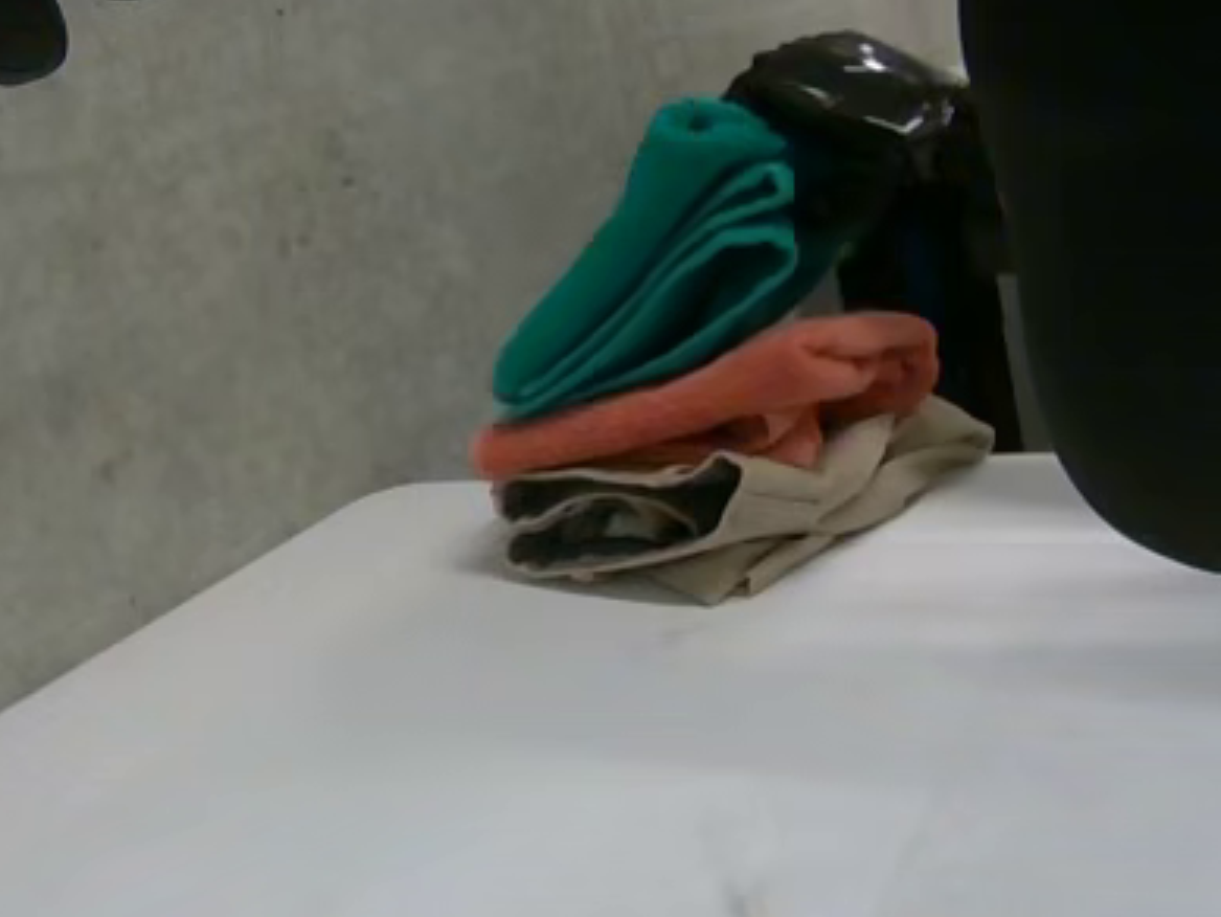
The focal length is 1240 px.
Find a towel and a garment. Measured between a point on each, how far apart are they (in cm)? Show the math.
Towel: pixel (698, 262), depth ≈ 60.2 cm
Garment: pixel (720, 529), depth ≈ 59.1 cm
Gap in the image plane ≈ 12.9 cm
Depth gap = 60.2 - 59.1 = 1.1 cm
Straight-line distance = √(gap in the image plane² + depth gap²) = √(12.9² + 1.1²) = 12.9 cm
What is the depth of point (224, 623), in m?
0.780
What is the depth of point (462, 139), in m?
1.144
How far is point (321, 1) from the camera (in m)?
1.008
